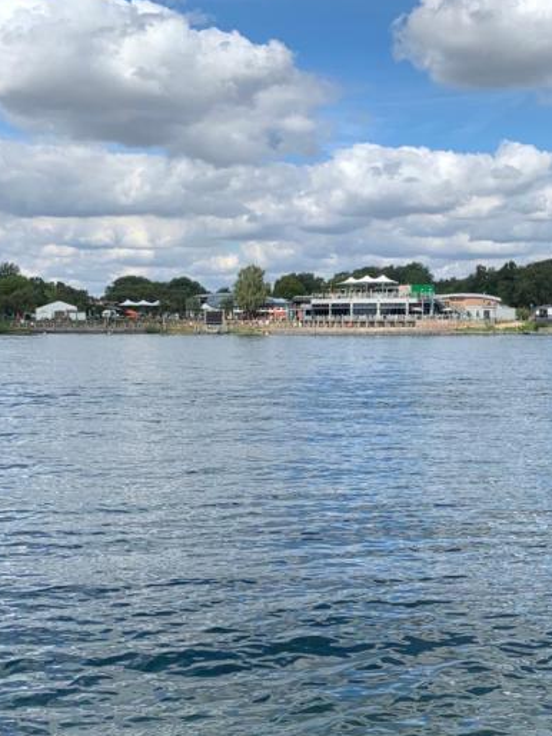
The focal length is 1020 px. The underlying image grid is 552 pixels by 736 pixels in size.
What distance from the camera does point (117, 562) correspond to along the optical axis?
65.1 feet

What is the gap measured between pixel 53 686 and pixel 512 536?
12.2 m

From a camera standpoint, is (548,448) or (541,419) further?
(541,419)

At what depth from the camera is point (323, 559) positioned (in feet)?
65.2

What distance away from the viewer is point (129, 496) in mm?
27568

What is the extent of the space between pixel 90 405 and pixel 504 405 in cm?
2368

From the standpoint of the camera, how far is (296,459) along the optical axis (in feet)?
113

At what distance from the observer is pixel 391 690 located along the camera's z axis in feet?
40.7

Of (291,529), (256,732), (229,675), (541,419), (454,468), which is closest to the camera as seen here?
(256,732)

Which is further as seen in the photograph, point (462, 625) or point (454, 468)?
point (454, 468)

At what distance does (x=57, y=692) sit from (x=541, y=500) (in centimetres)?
1700

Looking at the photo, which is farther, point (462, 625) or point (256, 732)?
point (462, 625)

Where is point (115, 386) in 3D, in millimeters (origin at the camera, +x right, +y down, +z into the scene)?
(-11742, 1440, 75923)

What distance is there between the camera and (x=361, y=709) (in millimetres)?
11811

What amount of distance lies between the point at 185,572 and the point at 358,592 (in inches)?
140

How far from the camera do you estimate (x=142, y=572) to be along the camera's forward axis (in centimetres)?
1898

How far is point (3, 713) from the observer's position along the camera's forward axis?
38.9 ft

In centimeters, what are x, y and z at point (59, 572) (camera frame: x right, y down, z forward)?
(-406, 384, 1914)

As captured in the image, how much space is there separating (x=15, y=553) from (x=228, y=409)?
35.0 metres

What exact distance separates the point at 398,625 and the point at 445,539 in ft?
22.0

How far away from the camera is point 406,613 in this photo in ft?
51.8

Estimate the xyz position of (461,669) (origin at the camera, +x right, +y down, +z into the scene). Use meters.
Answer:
(2.45, 3.99, 13.14)

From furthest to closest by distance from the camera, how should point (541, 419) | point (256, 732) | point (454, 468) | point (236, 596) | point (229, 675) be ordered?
point (541, 419)
point (454, 468)
point (236, 596)
point (229, 675)
point (256, 732)
